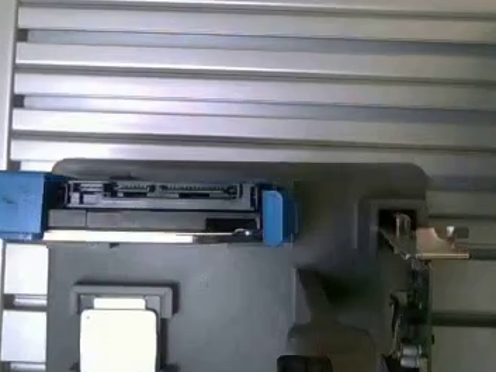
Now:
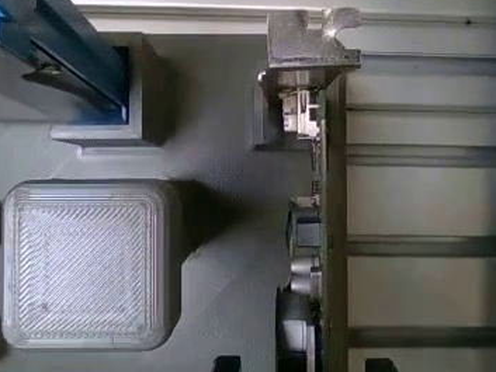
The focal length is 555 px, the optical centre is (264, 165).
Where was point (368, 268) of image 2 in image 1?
[443, 335]
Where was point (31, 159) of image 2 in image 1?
[197, 252]
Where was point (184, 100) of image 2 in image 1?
[307, 210]
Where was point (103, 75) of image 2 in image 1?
hidden
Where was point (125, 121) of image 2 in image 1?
hidden
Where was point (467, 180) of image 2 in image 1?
out of view
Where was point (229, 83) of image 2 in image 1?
[340, 198]
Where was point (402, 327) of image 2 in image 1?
out of view
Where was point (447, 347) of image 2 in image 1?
out of view
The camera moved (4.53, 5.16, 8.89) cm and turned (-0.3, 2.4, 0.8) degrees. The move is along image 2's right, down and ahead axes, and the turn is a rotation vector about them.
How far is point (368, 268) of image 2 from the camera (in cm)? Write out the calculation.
Same point in image 1: (443, 335)
Lens distortion: small
With the camera's turn undone = (443, 335) rotated by (0.3, -2.4, -0.8) degrees = (420, 327)
Parallax in y = 327 − 268 = 59 px
Pixels from centre = 327 − 165 = 162 px
Depth = (focal length × move down − pixels from centre × move ahead) ÷ parallax = (555 × 5.16 − 162 × 8.89) ÷ 59 = (2863.8 − 1440.18) ÷ 59 = 1423.62 ÷ 59 = 24.1 cm
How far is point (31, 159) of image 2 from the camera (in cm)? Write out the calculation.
Same point in image 1: (197, 252)
Lens distortion: small
With the camera's turn undone = (197, 252) rotated by (0.3, -2.4, -0.8) degrees = (175, 251)
Parallax in x = 175 − 31 = 144 px
Pixels from centre = 175 − 264 = -89 px
Depth = (focal length × move right − pixels from centre × move ahead) ÷ parallax = (555 × 4.53 − (-89) × 8.89) ÷ 144 = (2514.15 − (-791.21)) ÷ 144 = 3305.36 ÷ 144 = 23.0 cm
